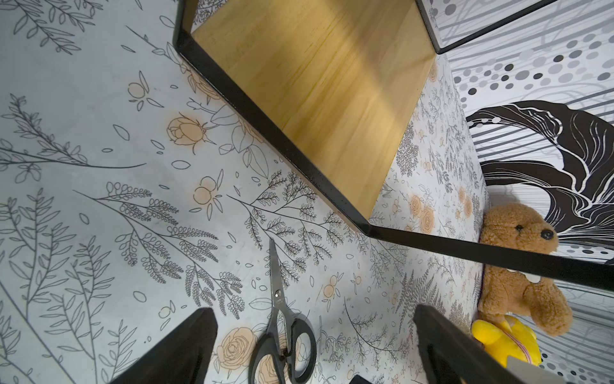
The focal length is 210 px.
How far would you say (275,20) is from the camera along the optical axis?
0.157m

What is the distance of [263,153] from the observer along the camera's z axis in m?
0.164

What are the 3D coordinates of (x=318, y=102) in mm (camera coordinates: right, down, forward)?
(7, -72, 182)

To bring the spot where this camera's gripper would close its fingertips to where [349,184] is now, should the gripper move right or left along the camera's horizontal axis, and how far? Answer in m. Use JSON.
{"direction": "right", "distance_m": 0.037}

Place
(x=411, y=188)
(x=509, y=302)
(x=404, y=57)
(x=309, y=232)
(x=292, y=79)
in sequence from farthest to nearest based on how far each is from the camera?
(x=509, y=302) → (x=411, y=188) → (x=404, y=57) → (x=309, y=232) → (x=292, y=79)

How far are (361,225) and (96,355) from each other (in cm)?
19.4

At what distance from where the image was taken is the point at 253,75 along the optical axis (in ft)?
0.482

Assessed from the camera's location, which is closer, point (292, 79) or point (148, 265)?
point (148, 265)

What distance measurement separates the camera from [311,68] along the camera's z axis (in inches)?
6.97

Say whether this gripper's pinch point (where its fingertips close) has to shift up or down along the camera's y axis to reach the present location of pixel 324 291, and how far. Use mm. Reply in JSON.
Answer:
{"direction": "down", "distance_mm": 35}

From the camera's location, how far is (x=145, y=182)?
0.397 feet

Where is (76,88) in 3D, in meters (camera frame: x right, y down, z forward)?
(-0.113, -0.048, 0.104)

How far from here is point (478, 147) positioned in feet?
1.530

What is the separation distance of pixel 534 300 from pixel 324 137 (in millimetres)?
526

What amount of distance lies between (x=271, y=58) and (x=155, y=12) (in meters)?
0.069

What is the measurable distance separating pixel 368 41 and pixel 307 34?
0.081 m

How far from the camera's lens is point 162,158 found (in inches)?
4.94

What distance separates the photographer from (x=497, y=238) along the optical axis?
17.17 inches

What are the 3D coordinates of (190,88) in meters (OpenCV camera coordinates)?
(-0.075, -0.061, 0.134)

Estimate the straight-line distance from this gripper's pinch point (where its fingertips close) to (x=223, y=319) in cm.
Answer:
8.4

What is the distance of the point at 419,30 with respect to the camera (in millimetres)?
284

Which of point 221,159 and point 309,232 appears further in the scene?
point 309,232

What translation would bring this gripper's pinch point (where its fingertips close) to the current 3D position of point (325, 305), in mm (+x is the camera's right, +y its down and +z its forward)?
(14, 48, 107)

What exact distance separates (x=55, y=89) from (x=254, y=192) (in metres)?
0.107

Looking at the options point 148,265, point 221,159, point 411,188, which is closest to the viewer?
point 148,265

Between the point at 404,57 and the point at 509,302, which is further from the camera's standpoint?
the point at 509,302

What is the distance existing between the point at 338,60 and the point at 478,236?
0.474 metres
